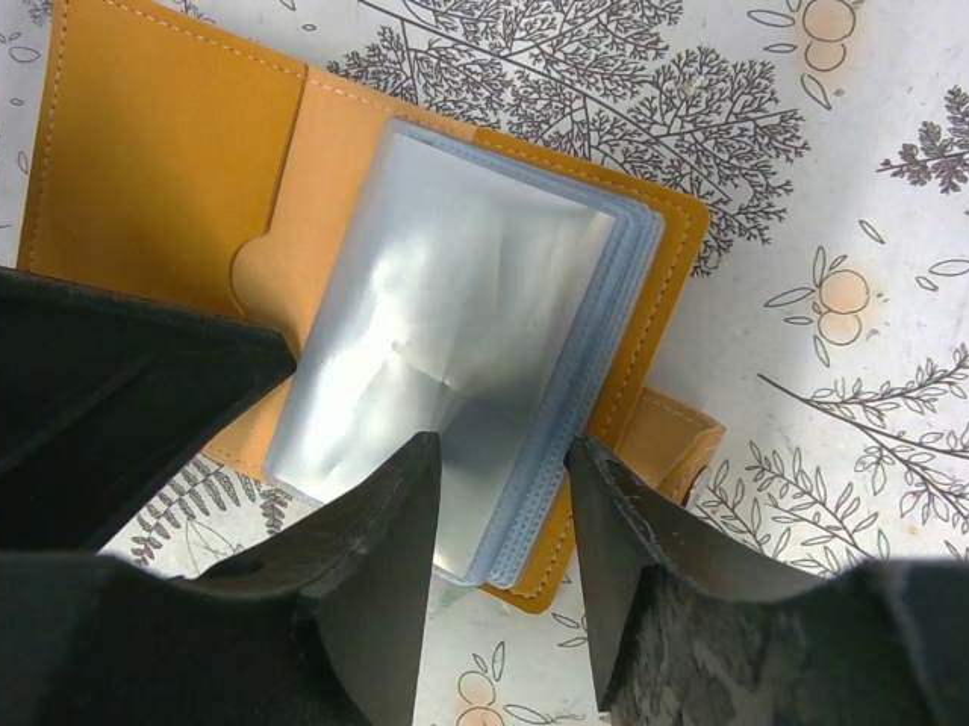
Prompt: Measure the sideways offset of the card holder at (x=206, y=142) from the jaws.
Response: Maybe 7.2 cm left.

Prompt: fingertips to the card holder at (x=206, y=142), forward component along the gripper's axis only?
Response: About 6.1 cm.

